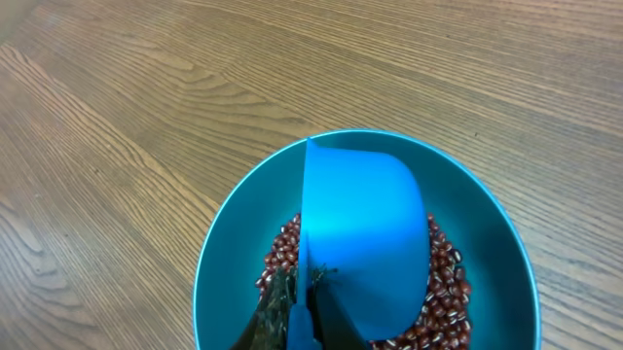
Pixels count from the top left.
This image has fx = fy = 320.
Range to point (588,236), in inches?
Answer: roughly 8.4 inches
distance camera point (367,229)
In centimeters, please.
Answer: roughly 10.5 centimeters
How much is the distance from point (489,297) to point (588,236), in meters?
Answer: roughly 0.110 meters
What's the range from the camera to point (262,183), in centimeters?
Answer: roughly 19.9 centimeters
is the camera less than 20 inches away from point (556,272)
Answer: yes
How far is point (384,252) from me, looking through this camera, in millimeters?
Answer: roughly 104 millimeters
